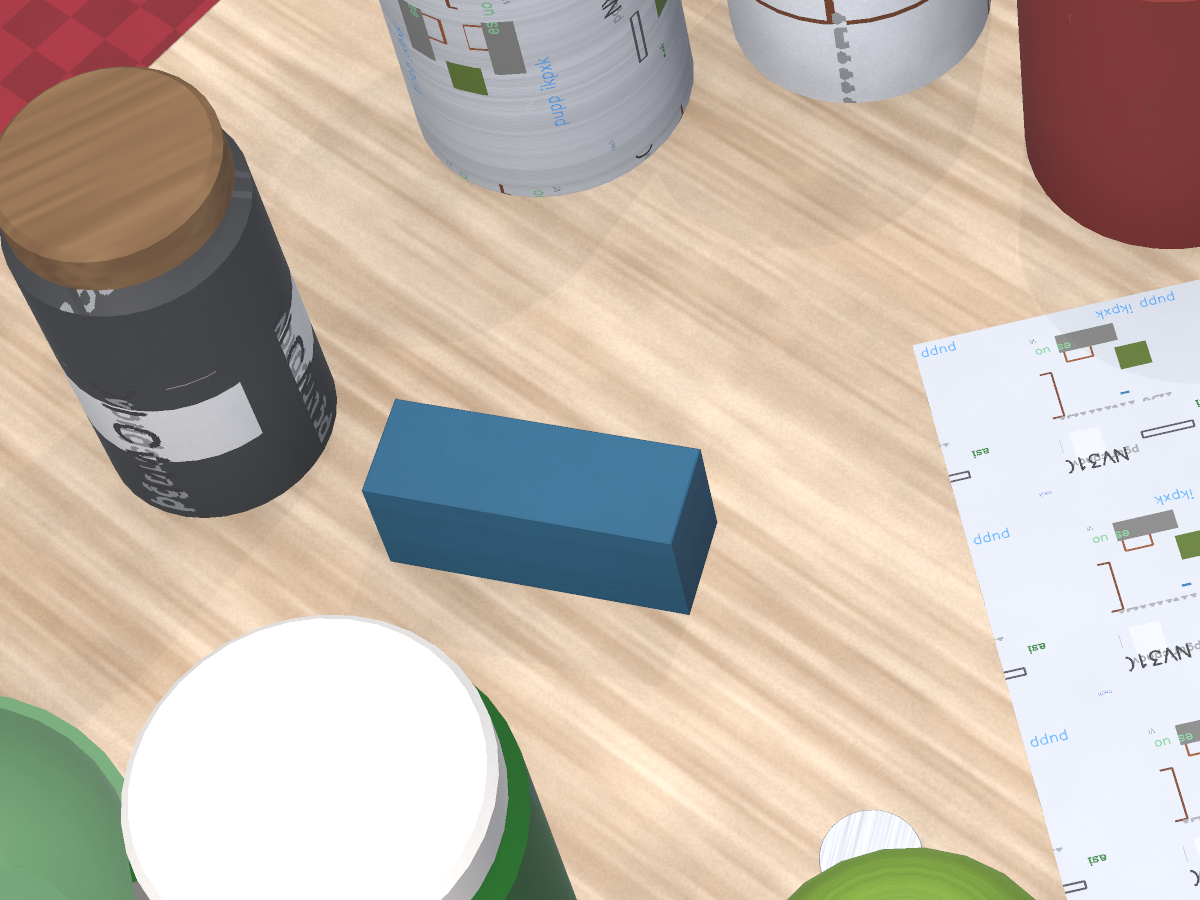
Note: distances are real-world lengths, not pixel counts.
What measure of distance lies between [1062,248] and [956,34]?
0.065m

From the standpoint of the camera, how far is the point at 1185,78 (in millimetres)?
754

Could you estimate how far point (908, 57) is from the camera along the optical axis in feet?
2.730

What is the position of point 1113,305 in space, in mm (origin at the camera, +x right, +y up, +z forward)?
(129, 36, 807)

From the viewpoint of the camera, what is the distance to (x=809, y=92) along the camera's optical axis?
84.6 centimetres

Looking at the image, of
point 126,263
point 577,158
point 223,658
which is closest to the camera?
point 223,658

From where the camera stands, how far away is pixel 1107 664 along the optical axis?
0.754 m

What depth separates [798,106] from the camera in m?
0.855

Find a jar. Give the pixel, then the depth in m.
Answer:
(163, 291), 0.729 m

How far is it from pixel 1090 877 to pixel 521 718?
0.141m

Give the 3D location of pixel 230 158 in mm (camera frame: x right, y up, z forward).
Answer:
(-85, 67, 735)

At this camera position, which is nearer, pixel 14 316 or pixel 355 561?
pixel 355 561

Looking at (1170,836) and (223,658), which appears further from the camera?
(1170,836)

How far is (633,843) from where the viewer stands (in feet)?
2.455

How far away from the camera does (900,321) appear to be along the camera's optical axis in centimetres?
81.4

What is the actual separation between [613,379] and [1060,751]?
0.154 metres

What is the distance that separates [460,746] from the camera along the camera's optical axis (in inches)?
25.06

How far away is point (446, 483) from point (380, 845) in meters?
0.155
